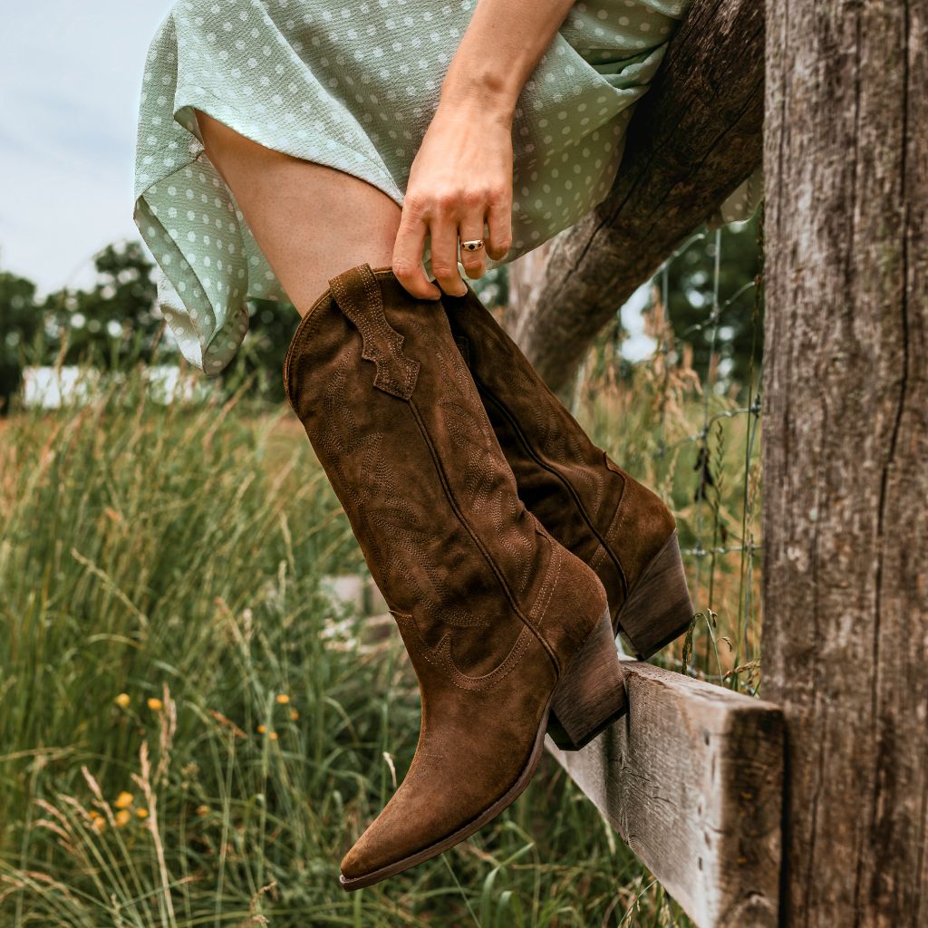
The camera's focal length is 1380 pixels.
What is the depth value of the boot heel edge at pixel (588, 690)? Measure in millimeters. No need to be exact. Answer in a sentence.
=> Along the camera's viewing axis, the boot heel edge at pixel (588, 690) is 850 millimetres out.
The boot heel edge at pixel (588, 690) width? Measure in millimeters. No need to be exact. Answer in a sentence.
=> Measured across, the boot heel edge at pixel (588, 690) comes to 44 millimetres.
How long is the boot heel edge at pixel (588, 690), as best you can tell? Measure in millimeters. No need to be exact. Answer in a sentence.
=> Based on the photo, the length of the boot heel edge at pixel (588, 690) is estimated at 91 millimetres.
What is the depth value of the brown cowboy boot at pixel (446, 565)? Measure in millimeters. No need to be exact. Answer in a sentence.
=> The distance from the camera to the brown cowboy boot at pixel (446, 565) is 828 millimetres.
